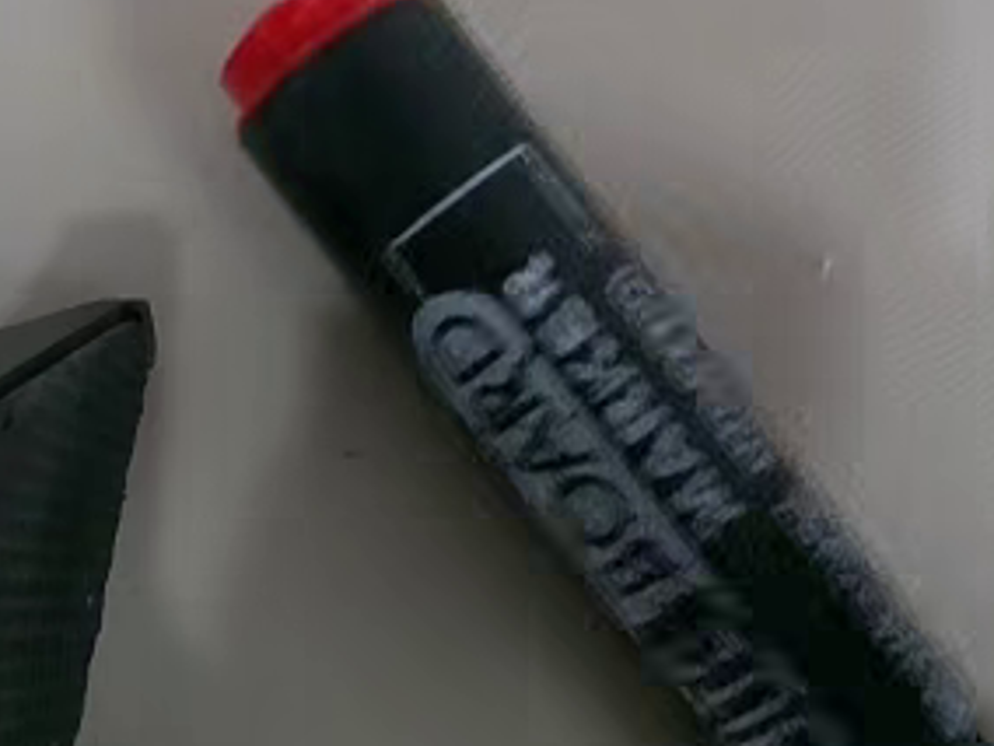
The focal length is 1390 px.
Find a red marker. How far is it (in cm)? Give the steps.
Location: (677, 558)
Endpoints: (630, 643), (818, 497)
Apparent span = √((818 − 630)² + (643 − 497)²) = 238 px
True span ≈ 1.7 cm
Depth = focal length × true span ÷ apparent span = 1390 × 1.7 ÷ 238 = 9.9 cm
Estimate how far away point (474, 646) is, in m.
0.11
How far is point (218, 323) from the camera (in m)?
0.11
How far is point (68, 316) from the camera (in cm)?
9.2
